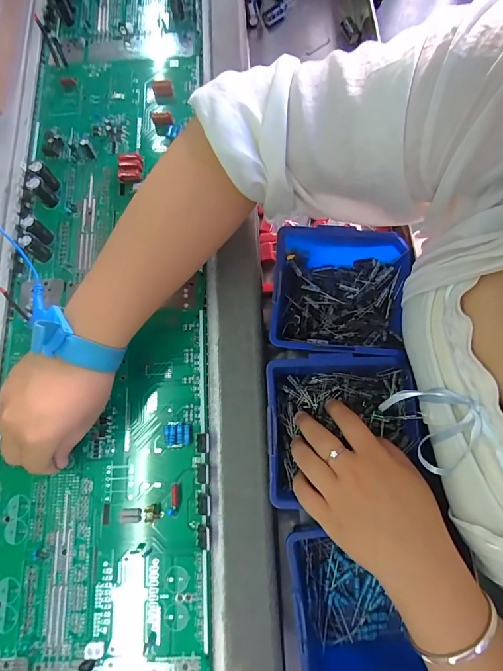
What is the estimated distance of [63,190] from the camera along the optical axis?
39.2cm

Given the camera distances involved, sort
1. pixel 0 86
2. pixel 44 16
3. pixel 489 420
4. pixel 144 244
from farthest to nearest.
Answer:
pixel 44 16
pixel 0 86
pixel 144 244
pixel 489 420

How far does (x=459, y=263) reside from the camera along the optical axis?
244 millimetres

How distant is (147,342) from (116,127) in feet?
0.819

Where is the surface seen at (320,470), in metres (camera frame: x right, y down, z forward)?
(0.051, 0.100, 0.280)

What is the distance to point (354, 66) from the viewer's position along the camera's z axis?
22.8 centimetres

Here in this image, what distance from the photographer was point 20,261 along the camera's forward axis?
367 millimetres

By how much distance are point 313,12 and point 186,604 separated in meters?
0.691

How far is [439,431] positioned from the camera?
0.902ft

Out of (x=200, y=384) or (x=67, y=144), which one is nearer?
(x=200, y=384)

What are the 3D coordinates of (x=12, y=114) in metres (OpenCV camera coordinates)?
(-0.257, -0.239, 0.406)

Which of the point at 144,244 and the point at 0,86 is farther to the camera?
the point at 0,86

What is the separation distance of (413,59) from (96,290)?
0.794ft

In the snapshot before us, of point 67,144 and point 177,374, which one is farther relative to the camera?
point 67,144

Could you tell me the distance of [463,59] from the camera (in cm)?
18.4

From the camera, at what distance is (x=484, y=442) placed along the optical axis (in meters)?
0.243

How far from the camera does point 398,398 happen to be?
0.913ft

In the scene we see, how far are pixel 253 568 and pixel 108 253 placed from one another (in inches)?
10.16

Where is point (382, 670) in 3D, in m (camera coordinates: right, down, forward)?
(0.099, 0.254, 0.286)

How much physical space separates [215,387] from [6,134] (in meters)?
0.356

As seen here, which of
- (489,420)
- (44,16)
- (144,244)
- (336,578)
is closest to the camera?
(489,420)

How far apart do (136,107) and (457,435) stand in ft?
1.476

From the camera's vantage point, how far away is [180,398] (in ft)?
1.089
